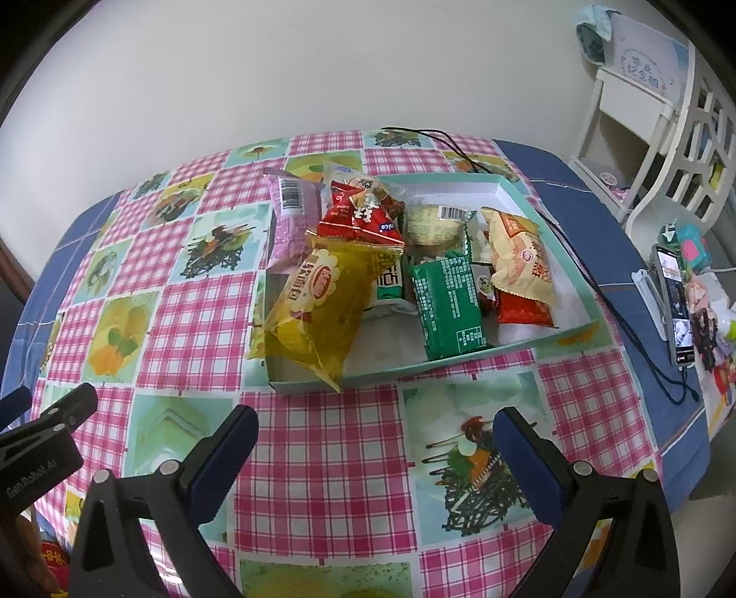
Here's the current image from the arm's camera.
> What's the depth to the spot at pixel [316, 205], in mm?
Roughly 230 millimeters.
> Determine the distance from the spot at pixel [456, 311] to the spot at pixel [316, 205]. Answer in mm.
Roughly 148 millimeters in a straight line.
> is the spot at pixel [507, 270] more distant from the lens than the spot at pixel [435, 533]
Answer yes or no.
yes
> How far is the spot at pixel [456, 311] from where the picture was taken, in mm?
Roughly 193 millimeters.
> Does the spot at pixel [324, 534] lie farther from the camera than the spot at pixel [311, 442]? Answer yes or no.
no
